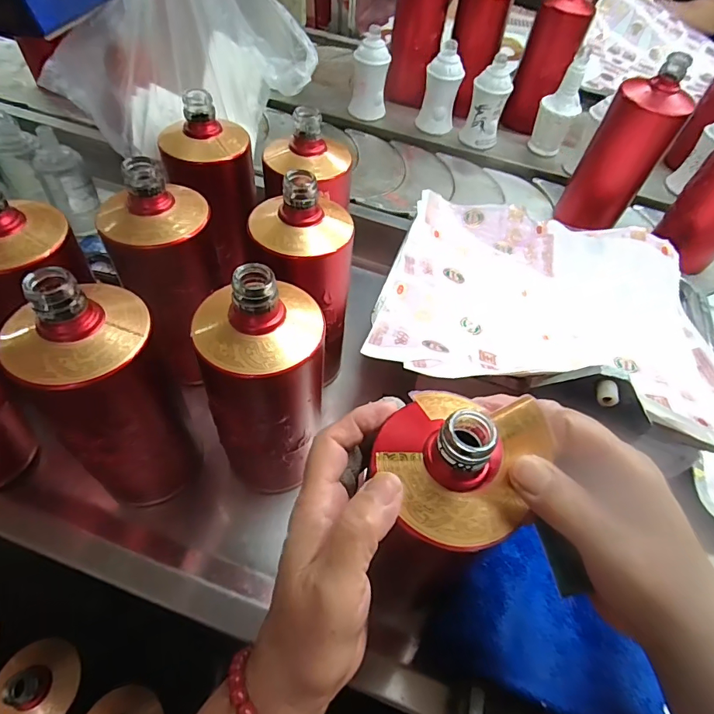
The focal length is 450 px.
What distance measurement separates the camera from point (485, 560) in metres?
0.32

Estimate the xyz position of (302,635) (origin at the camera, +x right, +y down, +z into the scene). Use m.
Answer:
(-0.023, 0.118, 0.189)

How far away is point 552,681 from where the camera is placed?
0.29m

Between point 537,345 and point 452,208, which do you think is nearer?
point 537,345

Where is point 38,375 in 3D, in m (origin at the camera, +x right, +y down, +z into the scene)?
(-0.173, 0.010, 0.242)

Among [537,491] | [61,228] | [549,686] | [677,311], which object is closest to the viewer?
[537,491]

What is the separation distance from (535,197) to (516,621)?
0.57 m

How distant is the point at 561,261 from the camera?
0.54 meters

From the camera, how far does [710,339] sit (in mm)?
468

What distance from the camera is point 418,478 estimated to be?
8.64 inches

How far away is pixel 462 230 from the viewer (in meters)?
0.55

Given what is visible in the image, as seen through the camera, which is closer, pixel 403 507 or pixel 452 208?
pixel 403 507

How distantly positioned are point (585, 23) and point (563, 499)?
76.5 cm

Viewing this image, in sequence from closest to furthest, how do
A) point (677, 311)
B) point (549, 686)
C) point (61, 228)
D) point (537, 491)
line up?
1. point (537, 491)
2. point (549, 686)
3. point (61, 228)
4. point (677, 311)

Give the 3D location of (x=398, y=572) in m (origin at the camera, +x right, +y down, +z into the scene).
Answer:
(0.035, 0.181, 0.374)

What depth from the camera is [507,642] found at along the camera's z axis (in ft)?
0.96

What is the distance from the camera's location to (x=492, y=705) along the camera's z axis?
29.8 centimetres

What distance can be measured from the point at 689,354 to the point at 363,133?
553mm

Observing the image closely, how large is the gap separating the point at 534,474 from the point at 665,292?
0.46m

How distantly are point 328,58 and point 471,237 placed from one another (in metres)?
0.60

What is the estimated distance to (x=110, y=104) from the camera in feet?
1.34

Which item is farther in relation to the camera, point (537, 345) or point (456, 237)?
point (456, 237)

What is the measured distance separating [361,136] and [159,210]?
0.48m
